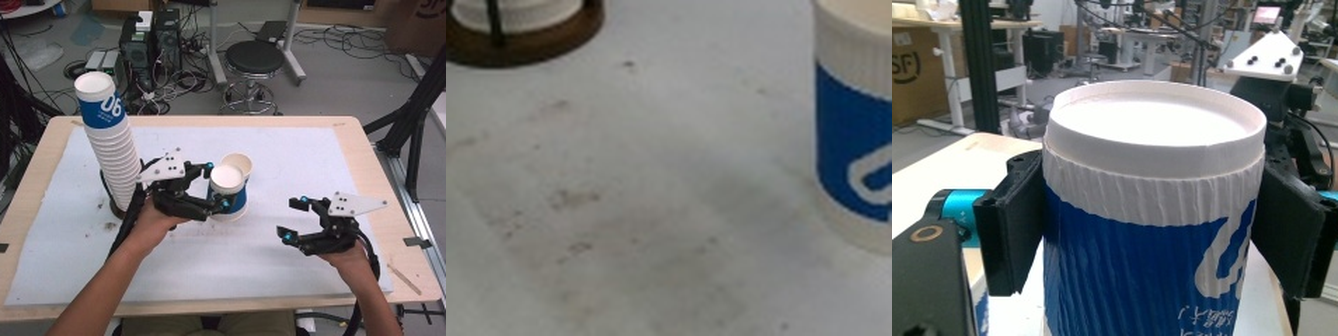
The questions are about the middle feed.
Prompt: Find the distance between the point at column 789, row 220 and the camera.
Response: Approximately 30.4 centimetres

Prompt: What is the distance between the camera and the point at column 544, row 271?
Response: Approximately 28.1 centimetres

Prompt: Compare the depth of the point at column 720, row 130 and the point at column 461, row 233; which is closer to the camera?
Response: The point at column 461, row 233

